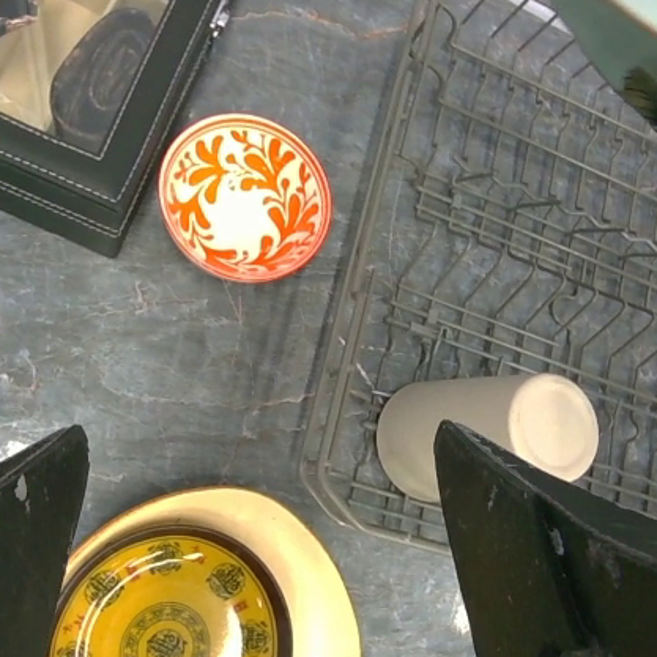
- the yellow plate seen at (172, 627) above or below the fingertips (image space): below
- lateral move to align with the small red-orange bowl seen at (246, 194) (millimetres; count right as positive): -13
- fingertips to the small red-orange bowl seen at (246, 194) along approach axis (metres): 0.29
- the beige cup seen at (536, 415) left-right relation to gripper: right
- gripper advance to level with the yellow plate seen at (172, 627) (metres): 0.03
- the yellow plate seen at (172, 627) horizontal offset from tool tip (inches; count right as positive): -2
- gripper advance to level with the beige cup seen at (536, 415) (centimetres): 11
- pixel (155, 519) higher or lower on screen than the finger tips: lower
